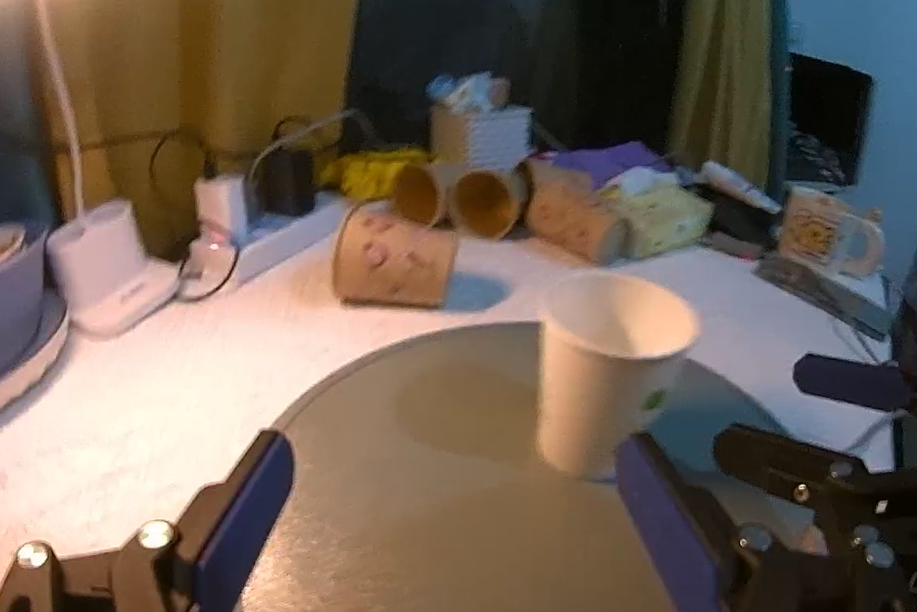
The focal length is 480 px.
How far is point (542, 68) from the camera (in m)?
1.031
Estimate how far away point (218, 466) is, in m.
0.217
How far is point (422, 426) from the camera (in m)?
0.250
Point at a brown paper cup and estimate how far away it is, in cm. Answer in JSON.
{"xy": [391, 261], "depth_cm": 33.6}
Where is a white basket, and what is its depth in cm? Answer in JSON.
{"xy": [495, 141], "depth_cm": 55.3}
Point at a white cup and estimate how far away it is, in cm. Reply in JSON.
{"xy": [617, 335], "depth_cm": 23.5}
